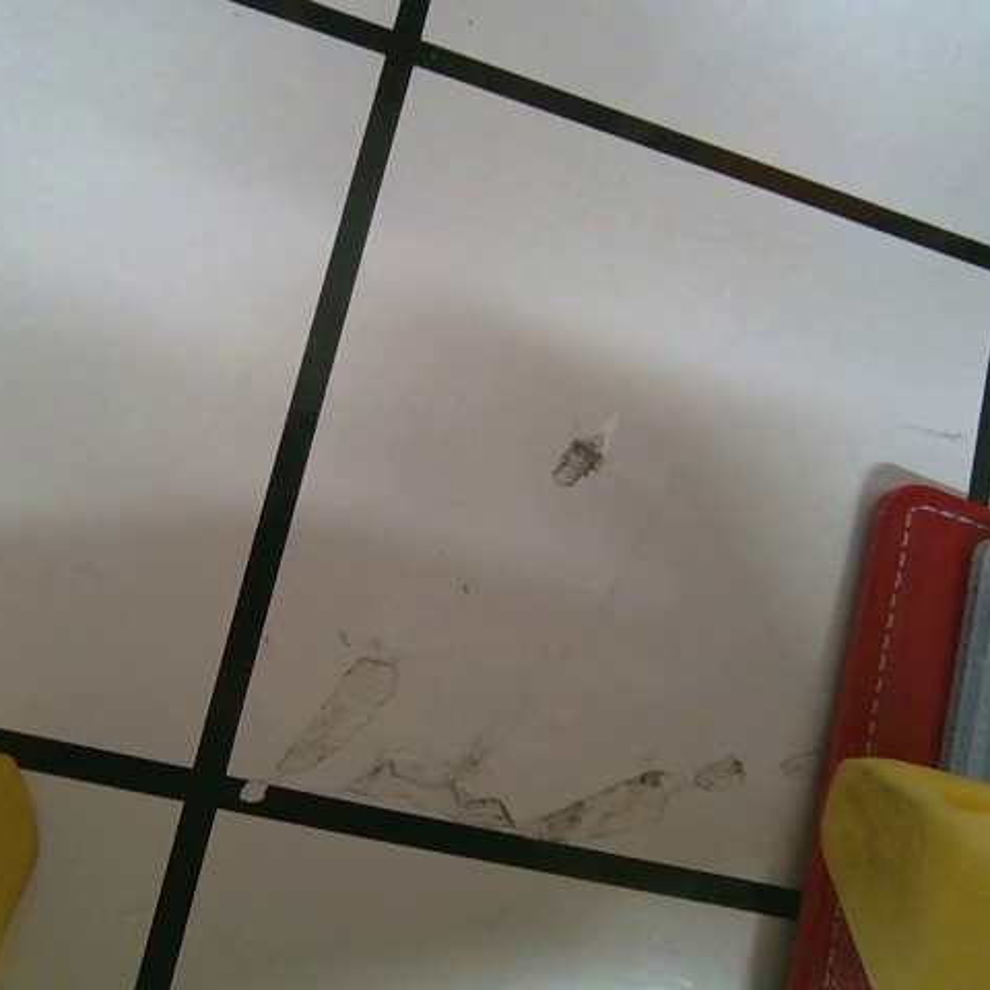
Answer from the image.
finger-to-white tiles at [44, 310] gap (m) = 0.074
